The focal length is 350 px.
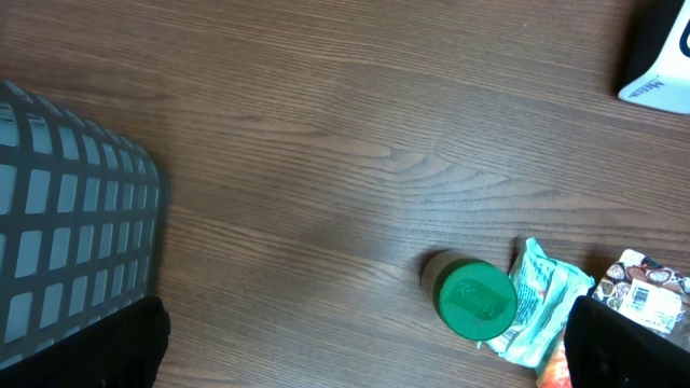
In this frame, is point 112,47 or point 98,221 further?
point 112,47

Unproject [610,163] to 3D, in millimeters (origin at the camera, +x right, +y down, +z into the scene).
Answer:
(286, -34, 374)

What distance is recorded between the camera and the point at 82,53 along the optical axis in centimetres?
40.1

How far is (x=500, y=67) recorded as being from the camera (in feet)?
1.26

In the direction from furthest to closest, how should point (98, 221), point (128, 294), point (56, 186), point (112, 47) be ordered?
point (112, 47) → point (128, 294) → point (98, 221) → point (56, 186)

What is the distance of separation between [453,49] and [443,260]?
231 millimetres

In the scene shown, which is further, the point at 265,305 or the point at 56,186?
the point at 265,305

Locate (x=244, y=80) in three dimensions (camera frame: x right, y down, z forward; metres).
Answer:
(-0.115, -0.129, 0.393)

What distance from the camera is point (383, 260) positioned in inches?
14.90

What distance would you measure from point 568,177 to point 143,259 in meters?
0.45

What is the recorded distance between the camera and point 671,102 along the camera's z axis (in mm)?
355

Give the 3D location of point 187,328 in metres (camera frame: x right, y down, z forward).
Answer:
(-0.175, 0.146, 0.383)

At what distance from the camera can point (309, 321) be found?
14.89 inches

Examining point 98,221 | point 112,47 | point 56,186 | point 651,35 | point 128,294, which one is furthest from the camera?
point 112,47

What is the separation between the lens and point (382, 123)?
38.5 cm

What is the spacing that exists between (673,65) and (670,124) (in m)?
0.09

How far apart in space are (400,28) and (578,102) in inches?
8.31

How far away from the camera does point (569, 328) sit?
3.69 inches

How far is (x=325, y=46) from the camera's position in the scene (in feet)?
1.28

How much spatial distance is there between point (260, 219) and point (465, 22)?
31.5cm

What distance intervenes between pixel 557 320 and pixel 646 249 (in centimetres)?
13.7

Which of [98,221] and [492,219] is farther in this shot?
[492,219]

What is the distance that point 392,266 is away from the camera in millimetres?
378
